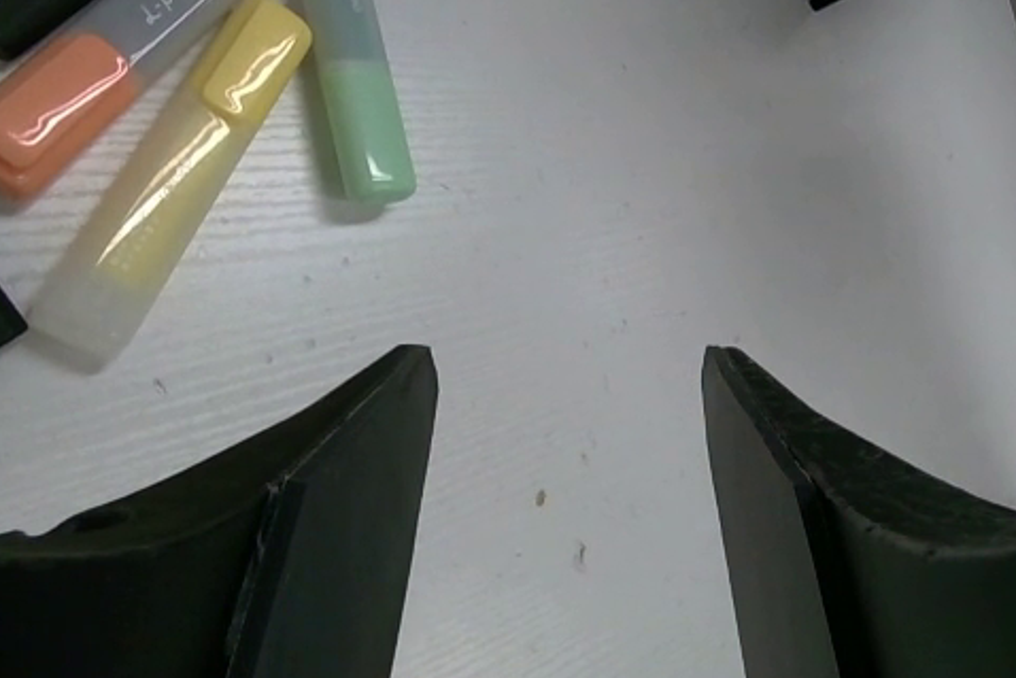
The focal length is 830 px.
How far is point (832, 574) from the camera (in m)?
0.068
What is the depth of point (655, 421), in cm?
33.8
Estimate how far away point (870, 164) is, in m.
0.487
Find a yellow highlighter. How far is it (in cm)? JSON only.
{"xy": [94, 302], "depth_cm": 21.5}
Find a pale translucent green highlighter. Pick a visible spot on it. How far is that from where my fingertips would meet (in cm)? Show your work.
Where the fingertips would meet: pixel (566, 362), depth ~ 14.9 cm
Pale translucent green highlighter: pixel (353, 77), depth ~ 26.5 cm
Forward = object depth - fingertip depth = 26.5 - 14.9 = 11.6 cm
Right of the fingertips ~ -7.2 cm
Down from the fingertips ~ -7.8 cm
Straight-line distance = sqrt(forward**2 + right**2 + down**2) = sqrt(11.6**2 + (-7.2)**2 + (-7.8)**2) = 15.7 cm
